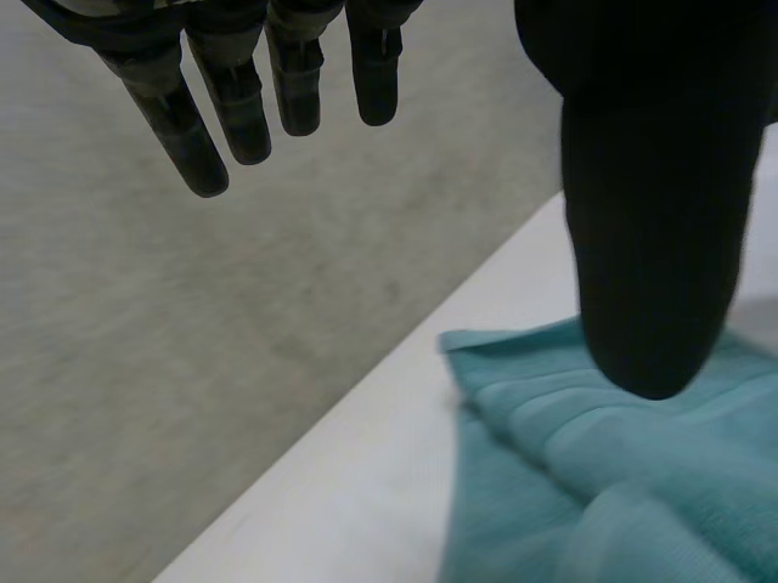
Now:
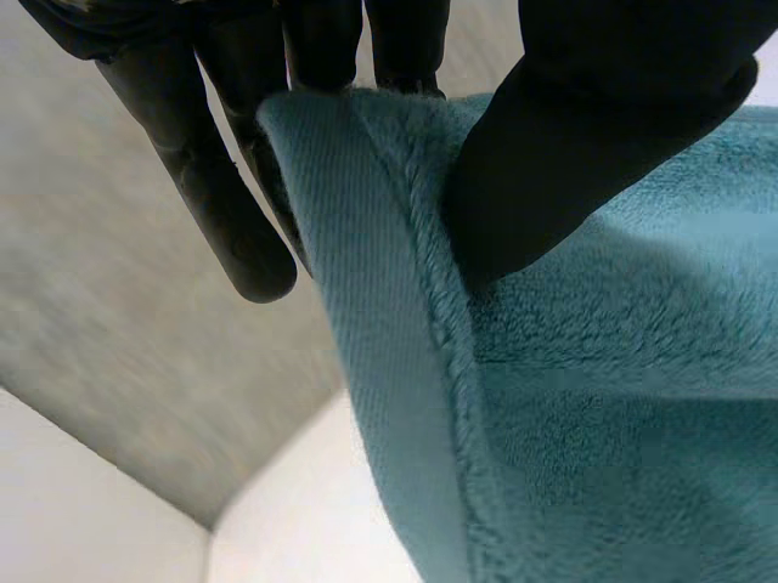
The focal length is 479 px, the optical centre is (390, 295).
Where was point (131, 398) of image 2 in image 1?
out of view
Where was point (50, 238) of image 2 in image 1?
out of view
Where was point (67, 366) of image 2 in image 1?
out of view
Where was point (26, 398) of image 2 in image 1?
out of view
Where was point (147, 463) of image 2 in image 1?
out of view
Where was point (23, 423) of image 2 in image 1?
out of view
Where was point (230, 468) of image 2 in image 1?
out of view
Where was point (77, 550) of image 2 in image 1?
out of view
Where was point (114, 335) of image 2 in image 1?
out of view
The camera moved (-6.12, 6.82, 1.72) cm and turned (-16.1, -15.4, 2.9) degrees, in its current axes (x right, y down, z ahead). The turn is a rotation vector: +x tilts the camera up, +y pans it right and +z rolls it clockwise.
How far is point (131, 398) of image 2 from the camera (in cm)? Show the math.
In image 1: out of view, so can't triangulate
Estimated depth ≈ 59.0 cm
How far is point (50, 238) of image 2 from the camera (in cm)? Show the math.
In image 1: out of view, so can't triangulate
Estimated depth ≈ 53.6 cm
